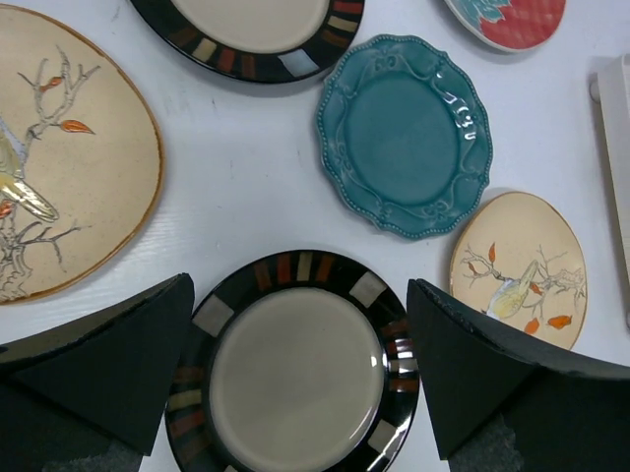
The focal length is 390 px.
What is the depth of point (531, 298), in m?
0.450
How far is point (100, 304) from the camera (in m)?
0.290
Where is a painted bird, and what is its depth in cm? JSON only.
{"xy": [508, 299], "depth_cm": 43.9}
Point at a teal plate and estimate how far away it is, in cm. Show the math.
Position in the image: (404, 127)
Edges: (390, 36), (419, 238)
Apparent size = √((419 − 390)² + (238 − 36)²) = 204 px
Physical size ≈ 20.1 cm
Distance from the camera = focal length × physical size ÷ apparent size = 390 × 20.1 ÷ 204 = 38.4 cm
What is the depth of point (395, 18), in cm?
41.0
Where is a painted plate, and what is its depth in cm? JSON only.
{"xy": [517, 265], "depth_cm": 44.5}
